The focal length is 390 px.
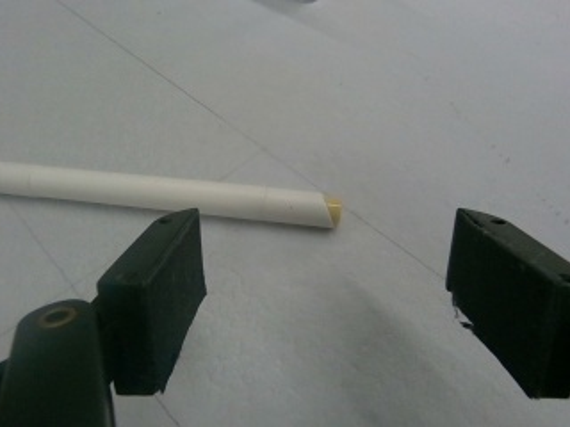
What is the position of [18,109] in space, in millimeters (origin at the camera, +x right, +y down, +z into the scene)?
(-130, -51, 191)

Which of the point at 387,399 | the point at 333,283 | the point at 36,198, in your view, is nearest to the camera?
the point at 387,399

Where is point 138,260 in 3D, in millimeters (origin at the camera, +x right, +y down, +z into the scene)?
(-27, 9, 73)

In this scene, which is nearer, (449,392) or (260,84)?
(449,392)

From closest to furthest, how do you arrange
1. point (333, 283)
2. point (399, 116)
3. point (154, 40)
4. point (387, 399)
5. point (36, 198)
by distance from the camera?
point (387, 399) < point (333, 283) < point (36, 198) < point (399, 116) < point (154, 40)

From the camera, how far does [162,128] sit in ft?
0.600

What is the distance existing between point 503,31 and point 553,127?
8.5 centimetres

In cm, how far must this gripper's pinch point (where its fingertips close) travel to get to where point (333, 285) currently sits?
3.3

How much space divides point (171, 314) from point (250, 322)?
5.6cm

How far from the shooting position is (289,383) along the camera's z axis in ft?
0.390

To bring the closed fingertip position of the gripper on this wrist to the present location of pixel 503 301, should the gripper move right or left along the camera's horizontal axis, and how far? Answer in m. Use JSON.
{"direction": "right", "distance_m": 0.034}

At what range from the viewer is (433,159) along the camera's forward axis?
173 millimetres

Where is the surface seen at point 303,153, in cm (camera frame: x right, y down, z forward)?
(0.9, -2.7, 17.4)

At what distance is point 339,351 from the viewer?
12.5 centimetres

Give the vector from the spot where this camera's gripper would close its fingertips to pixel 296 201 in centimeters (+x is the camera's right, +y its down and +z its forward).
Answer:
(-0.6, -1.1, 3.2)

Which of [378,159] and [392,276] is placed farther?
[378,159]

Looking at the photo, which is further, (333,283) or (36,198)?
(36,198)

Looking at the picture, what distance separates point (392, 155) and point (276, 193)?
6.1cm

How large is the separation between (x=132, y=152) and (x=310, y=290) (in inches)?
4.00

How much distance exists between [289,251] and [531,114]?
14.6 centimetres

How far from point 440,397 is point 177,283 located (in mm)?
89

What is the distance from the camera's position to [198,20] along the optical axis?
0.781ft

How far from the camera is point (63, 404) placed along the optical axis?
1.90 inches

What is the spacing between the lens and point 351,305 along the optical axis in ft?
0.438

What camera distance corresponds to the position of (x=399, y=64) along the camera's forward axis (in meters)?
0.213

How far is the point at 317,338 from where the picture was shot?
12.7 centimetres

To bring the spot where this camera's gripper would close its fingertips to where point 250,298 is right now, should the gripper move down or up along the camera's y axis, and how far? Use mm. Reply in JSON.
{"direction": "down", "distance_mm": 23}
